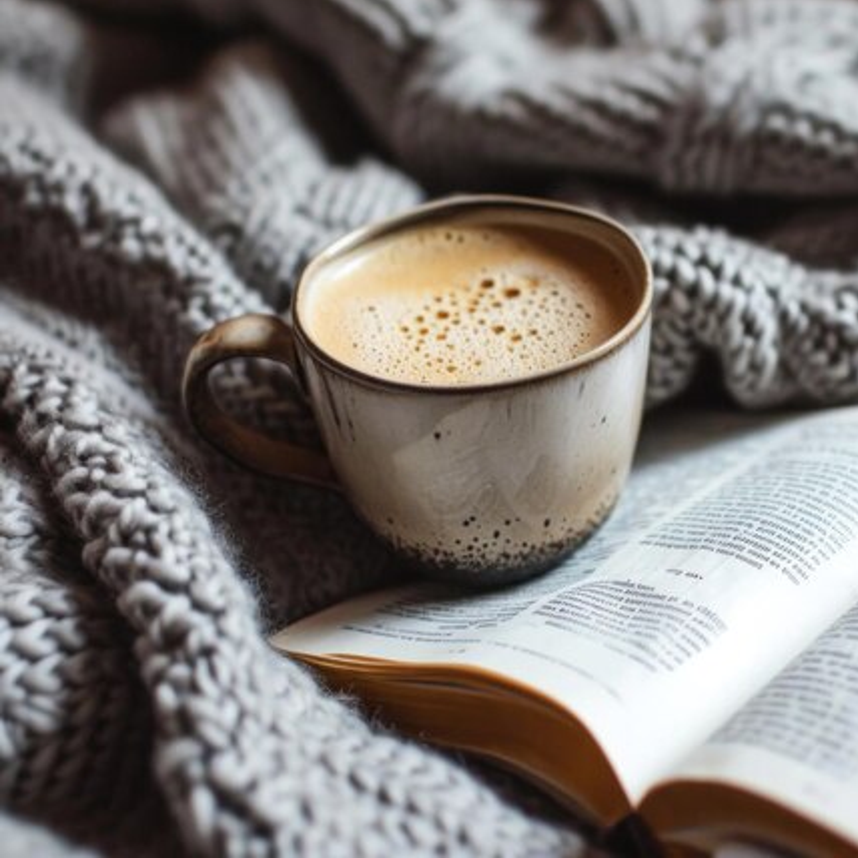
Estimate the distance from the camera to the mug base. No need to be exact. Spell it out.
eighteen inches

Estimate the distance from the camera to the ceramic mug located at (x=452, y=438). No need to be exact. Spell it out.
seventeen inches

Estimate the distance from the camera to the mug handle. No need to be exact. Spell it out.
eighteen inches

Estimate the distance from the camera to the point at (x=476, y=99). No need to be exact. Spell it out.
twenty-two inches

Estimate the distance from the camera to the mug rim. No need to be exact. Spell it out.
nineteen inches

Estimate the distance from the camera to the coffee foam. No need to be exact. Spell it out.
eighteen inches

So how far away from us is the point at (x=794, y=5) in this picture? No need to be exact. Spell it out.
twenty-three inches

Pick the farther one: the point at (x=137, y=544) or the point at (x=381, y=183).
the point at (x=381, y=183)

